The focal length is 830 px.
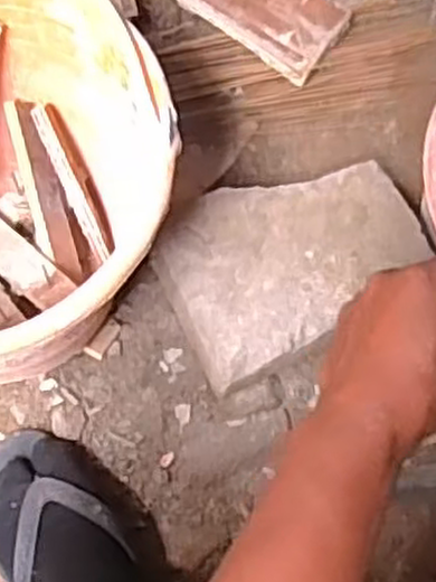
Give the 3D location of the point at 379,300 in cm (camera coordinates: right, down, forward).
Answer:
(8.0, 0.5, 43.1)

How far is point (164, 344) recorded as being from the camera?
2.592 feet

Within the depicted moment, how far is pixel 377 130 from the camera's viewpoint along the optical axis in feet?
2.88

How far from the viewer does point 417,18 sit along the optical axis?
0.91m

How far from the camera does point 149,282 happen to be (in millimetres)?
805

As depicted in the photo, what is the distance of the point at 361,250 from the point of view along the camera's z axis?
715mm

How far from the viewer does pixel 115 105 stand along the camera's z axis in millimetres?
661

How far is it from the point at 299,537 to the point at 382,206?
41.8 cm

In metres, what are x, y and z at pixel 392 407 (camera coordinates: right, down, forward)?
(0.081, 0.055, 0.400)

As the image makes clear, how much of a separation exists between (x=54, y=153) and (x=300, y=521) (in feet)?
1.44

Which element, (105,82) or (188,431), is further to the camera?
(188,431)

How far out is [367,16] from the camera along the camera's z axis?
909 mm

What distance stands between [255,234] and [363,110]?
248 millimetres

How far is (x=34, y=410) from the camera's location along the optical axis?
2.410ft

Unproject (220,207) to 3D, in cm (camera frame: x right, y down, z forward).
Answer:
(0.1, -7.1, 72.2)

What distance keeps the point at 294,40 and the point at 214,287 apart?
0.30 metres

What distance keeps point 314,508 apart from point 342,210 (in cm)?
39.3

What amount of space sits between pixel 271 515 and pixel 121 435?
39.0cm

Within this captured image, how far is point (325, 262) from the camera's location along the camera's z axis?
0.71 m

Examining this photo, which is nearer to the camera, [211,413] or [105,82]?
[105,82]
